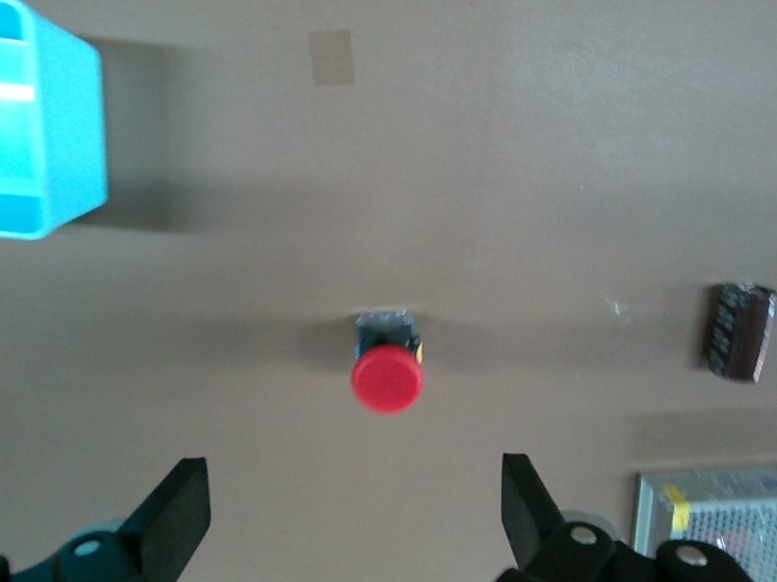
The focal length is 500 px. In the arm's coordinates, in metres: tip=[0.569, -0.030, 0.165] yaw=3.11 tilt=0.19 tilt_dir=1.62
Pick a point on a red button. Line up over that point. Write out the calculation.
Red button: at (388, 373)
Spot straight below the gripper: (369, 301)
Offset right in the picture ≈ 0.011 m
Offset up in the picture ≈ -0.017 m
Picture right, in the arm's axes = (cos(yaw), sin(yaw)) = (cos(3.11), sin(3.11)) = (-1.000, 0.032)
Picture up, in the arm's axes = (-sin(yaw), cos(yaw)) = (-0.032, -1.000)
Move = offset right × picture right + offset up × picture up = 0.011 × (-1.000, 0.032) + (-0.017) × (-0.032, -1.000) = (-0.010, 0.017) m
Target = tip + move = (0.569, -0.030) + (-0.010, 0.017) = (0.559, -0.013) m
Distance to move = √((-0.010)² + 0.017²) = 0.01972 m
Lined up already (within 0.02 m)? 0.01972 < 0.02, so yes
